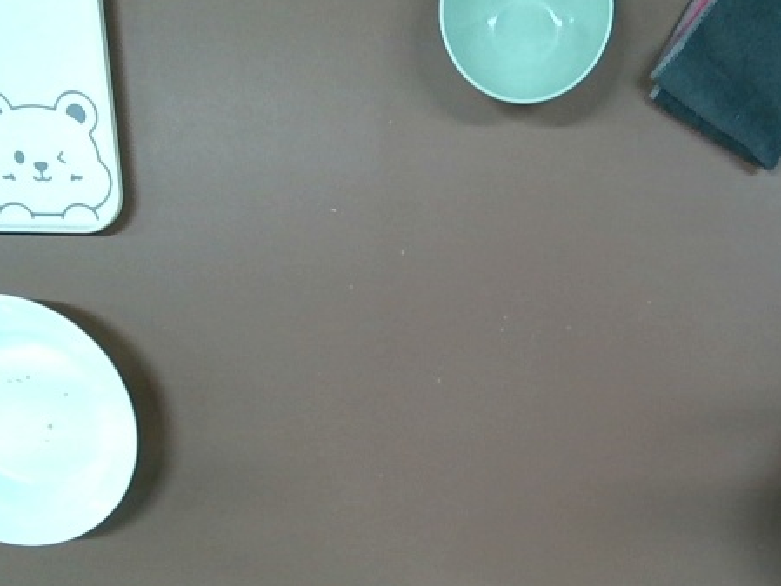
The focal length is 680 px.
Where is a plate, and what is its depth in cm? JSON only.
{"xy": [30, 409], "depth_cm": 59.8}
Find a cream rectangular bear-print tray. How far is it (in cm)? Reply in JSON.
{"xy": [23, 141], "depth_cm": 54.7}
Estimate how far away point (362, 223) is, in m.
0.551
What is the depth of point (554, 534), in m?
0.606
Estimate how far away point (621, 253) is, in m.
0.547
